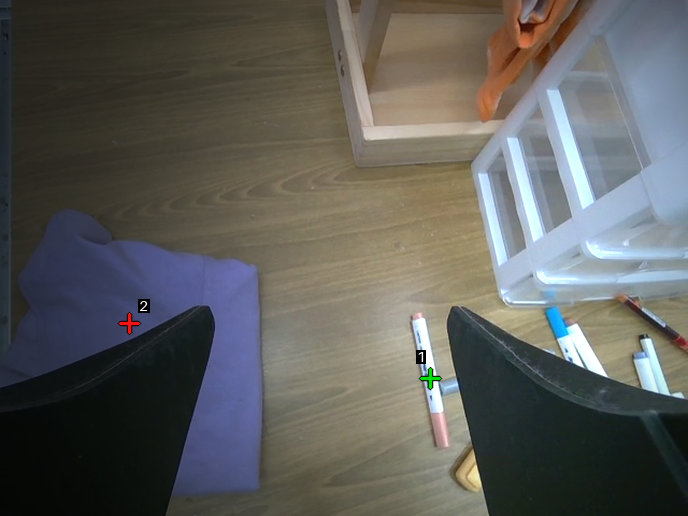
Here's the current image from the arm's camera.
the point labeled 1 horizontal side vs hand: right
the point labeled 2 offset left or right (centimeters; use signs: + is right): -17
